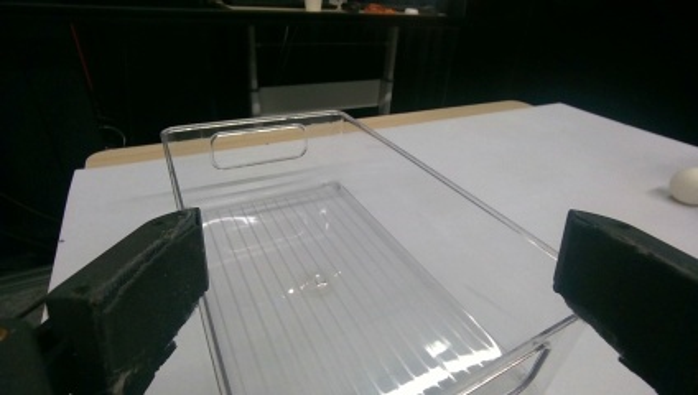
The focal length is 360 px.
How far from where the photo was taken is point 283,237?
0.299 metres

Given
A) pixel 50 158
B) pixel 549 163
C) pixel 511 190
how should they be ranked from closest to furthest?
pixel 511 190 < pixel 549 163 < pixel 50 158

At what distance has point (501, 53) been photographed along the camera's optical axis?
1122 mm

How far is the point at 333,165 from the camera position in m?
0.367

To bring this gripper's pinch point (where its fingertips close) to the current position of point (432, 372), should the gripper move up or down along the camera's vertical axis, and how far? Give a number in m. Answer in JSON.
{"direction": "down", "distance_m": 0.093}

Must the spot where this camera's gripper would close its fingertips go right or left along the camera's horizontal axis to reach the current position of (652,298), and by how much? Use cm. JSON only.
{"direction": "right", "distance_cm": 4.1}

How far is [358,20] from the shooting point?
1.236 meters

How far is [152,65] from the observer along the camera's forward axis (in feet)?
4.428

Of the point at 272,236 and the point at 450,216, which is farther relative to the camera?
the point at 272,236

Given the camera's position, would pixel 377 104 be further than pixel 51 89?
Yes

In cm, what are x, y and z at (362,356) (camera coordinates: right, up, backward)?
(0.8, -9.3, -20.9)

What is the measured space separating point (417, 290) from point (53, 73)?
1.145 meters

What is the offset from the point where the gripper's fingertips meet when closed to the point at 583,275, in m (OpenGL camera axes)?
(0.038, -0.008, 0.042)

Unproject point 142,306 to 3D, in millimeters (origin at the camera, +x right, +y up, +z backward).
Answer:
(-37, -19, -63)

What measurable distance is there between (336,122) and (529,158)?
11.41 inches

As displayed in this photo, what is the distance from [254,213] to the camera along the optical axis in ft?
1.071

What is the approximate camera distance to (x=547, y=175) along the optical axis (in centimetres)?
43.8

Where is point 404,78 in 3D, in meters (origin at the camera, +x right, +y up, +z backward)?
(0.363, 0.791, -2.361)

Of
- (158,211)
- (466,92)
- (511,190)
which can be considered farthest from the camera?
(466,92)

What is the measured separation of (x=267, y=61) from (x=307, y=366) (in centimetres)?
183.2

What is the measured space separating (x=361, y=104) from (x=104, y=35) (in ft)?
4.174

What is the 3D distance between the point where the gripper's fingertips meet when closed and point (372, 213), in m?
0.227

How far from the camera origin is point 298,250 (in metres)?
0.285

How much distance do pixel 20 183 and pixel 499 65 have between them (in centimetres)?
143.6

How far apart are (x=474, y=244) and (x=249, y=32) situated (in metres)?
1.601

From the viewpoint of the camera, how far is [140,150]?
471 millimetres
